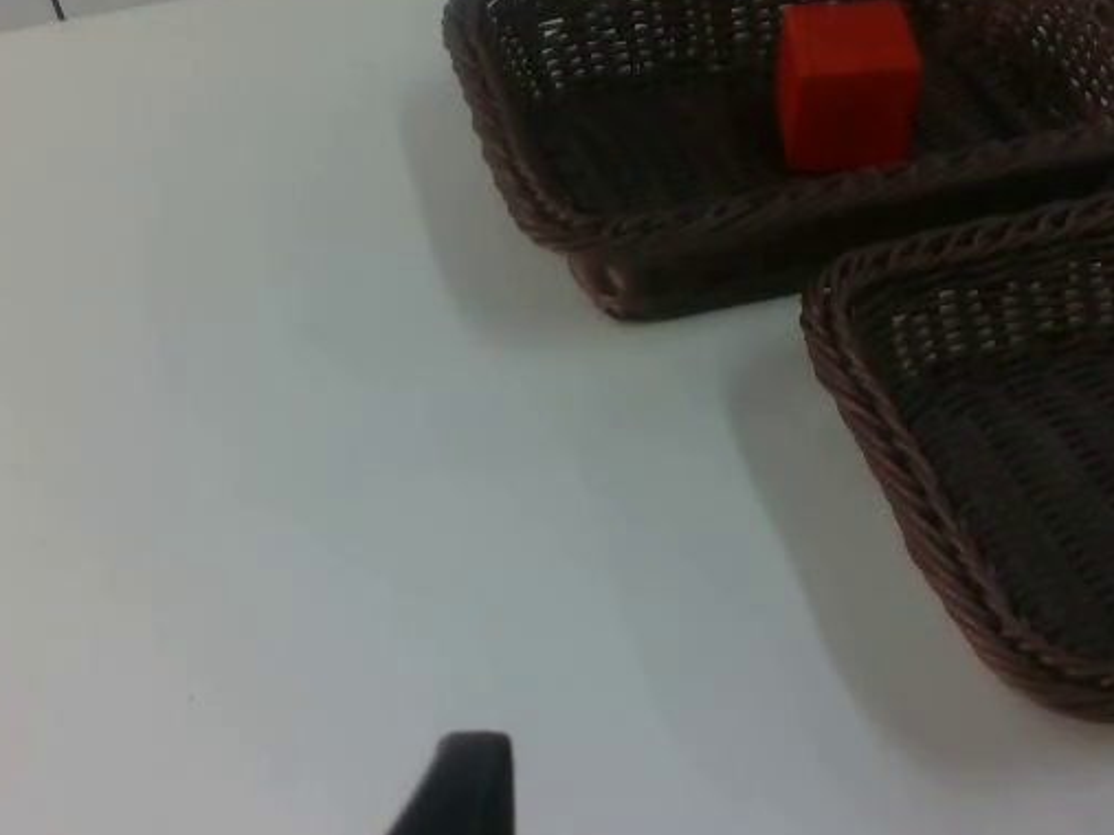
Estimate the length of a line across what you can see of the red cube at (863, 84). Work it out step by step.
Physical size ≈ 5.8 cm
Opposite edges: (776, 90), (921, 81)
Size in pixels = √((921 − 776)² + (90 − 81)²) = 145 px
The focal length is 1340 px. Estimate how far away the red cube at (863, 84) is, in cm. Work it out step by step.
Distance = focal length × physical size / size in pixels = 1340 × 5.8 / 145 = 53.6 cm
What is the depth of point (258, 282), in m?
0.582
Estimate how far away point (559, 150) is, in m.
0.601
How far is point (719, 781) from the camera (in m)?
0.422
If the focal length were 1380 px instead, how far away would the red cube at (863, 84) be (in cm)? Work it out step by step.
Distance = focal length × physical size / size in pixels = 1380 × 5.8 / 145 = 55.2 cm
